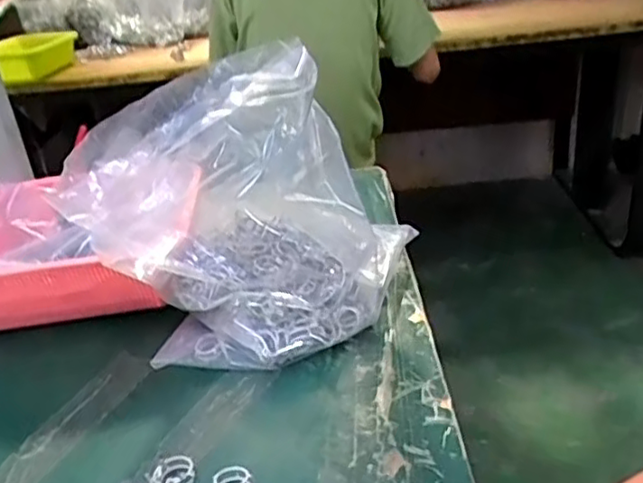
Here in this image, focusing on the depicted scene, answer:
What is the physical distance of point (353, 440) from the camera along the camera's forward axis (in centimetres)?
45.3

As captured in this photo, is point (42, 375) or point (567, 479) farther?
point (567, 479)

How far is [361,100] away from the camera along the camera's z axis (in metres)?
1.161

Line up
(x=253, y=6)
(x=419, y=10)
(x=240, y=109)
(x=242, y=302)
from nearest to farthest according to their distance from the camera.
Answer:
1. (x=240, y=109)
2. (x=242, y=302)
3. (x=419, y=10)
4. (x=253, y=6)

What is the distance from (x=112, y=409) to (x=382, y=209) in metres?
0.365

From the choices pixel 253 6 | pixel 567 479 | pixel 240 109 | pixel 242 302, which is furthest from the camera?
pixel 567 479

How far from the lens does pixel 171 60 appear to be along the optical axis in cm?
147.9

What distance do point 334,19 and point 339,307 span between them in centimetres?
69.3

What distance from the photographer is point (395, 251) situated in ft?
2.129

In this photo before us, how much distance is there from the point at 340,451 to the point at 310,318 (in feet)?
0.399

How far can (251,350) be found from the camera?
527mm

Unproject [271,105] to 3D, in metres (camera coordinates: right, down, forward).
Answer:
(-0.038, -0.103, 0.499)

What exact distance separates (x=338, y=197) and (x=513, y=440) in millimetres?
960

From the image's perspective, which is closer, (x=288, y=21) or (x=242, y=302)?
(x=242, y=302)

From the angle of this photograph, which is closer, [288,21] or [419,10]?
[419,10]

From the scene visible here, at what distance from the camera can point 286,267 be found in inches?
22.45

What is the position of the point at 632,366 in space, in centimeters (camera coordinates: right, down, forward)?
(70.5, 28.4, 148.9)

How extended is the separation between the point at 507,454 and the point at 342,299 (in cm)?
90.3

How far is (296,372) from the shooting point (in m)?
0.531

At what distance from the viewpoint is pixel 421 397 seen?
486 mm

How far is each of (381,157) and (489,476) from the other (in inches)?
49.44

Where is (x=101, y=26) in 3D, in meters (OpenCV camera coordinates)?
(-0.573, -0.559, 1.711)

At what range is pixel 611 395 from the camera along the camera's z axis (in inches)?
56.08
